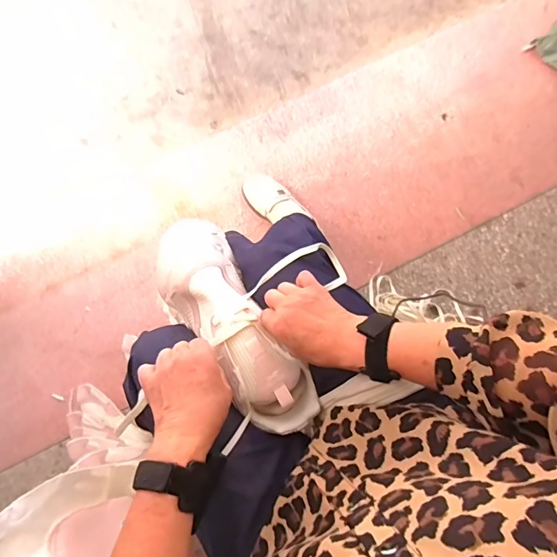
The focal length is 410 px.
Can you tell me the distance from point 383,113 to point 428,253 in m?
0.377

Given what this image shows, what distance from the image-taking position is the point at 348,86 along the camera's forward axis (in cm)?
104.6

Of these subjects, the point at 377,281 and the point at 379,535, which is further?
the point at 377,281

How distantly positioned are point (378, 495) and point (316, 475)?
3.36 inches

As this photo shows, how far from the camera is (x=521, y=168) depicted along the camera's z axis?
100.6 cm

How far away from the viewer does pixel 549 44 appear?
1033mm

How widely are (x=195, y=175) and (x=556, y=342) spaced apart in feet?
2.824

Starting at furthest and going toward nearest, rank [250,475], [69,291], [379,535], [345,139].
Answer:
1. [345,139]
2. [69,291]
3. [250,475]
4. [379,535]

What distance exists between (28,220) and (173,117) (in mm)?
439

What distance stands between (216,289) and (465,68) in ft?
3.279

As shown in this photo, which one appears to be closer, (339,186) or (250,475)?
(250,475)

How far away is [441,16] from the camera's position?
1.125 metres

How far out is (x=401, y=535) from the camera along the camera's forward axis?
9.88 inches

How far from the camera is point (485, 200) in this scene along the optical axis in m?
0.982

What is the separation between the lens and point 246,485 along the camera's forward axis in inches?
16.99

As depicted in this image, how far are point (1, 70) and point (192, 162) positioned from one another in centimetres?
65.5

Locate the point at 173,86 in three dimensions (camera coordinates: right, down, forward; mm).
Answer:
(-277, -504, 1067)

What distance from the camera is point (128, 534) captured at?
29.4 cm

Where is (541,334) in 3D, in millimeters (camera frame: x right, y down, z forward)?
(204, 44, 316)

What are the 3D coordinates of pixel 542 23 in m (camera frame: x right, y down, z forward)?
(0.701, -0.677, 1.077)

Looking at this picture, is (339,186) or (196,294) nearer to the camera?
(196,294)

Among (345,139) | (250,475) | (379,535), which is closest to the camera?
(379,535)

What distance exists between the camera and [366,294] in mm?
929
